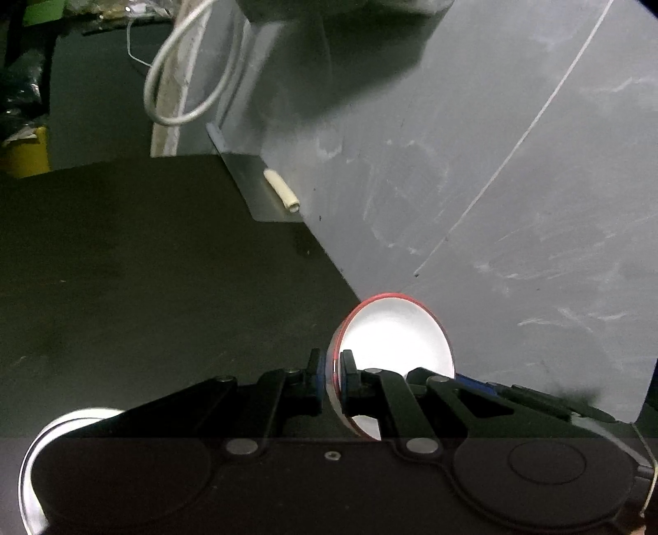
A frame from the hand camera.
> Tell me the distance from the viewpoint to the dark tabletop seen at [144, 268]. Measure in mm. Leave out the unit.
286
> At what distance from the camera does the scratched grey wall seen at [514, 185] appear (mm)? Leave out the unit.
223
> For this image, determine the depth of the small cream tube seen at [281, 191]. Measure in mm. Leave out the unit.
446
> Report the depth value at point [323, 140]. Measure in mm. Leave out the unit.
386
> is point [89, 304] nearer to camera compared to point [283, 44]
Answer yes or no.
yes
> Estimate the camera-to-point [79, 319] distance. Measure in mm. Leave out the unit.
217
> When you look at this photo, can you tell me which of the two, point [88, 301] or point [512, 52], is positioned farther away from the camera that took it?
point [88, 301]
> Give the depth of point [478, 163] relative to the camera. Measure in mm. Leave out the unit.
243
